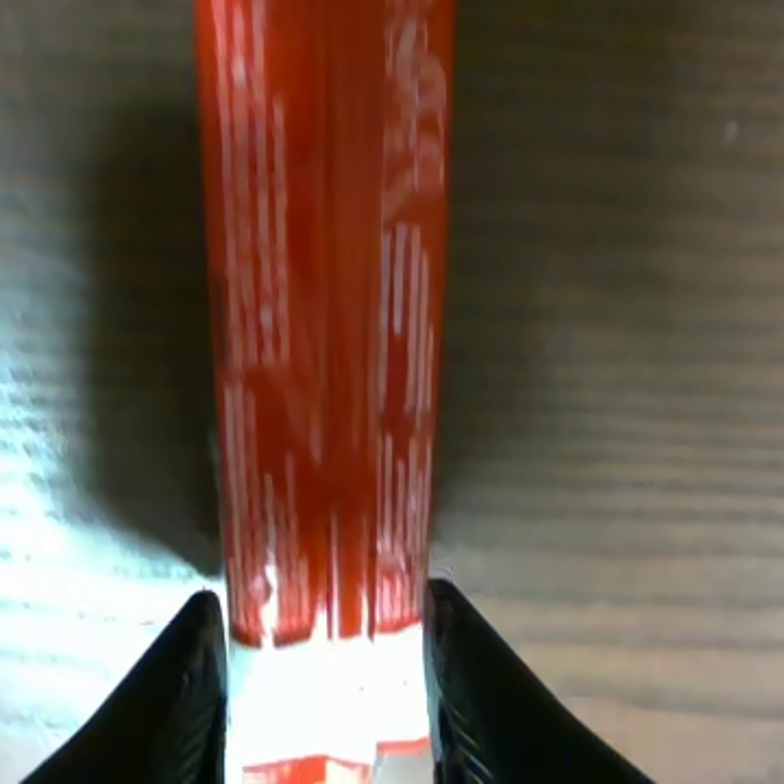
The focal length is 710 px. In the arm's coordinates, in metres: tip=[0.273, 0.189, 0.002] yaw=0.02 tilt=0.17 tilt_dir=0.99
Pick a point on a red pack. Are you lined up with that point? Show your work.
Red pack: at (325, 327)
Spot straight below the gripper: (305, 648)
Gap right in the image ≈ 0.002 m
Gap up in the image ≈ 0.044 m
Image right, in the arm's axes = (cos(yaw), sin(yaw)) = (cos(0.02), sin(0.02)) = (1.000, 0.020)
Image up, in the arm's axes = (-sin(yaw), cos(yaw)) = (-0.020, 1.000)
Move = gap right * image right + gap up * image up = 0.002 * (1.000, 0.020) + 0.044 * (-0.020, 1.000) = (0.001, 0.044) m
Goal = tip + move = (0.273, 0.189) + (0.001, 0.044) = (0.274, 0.233) m
Length of the move = sqrt(0.001^2 + 0.044^2) = 0.044 m
Lined up (within 0.02 m)? 0.044 >= 0.02, so no
